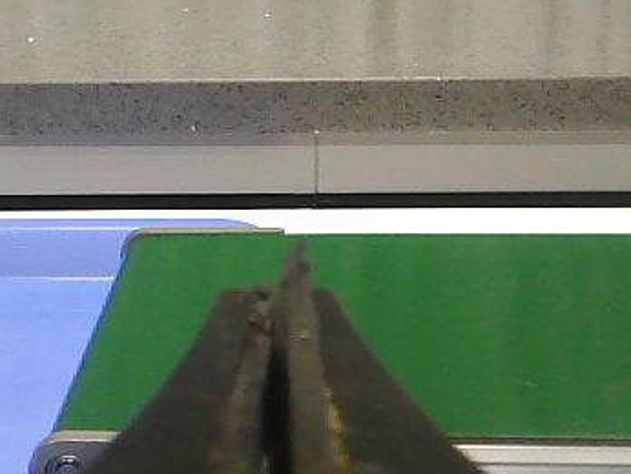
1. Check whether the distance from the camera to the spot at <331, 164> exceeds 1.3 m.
No
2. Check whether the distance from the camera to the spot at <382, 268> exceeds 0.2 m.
Yes
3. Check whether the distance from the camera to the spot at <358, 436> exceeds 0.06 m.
Yes
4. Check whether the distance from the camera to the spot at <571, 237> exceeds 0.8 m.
No
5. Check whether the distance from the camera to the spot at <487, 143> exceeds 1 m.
No
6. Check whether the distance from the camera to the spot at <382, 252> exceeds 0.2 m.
Yes
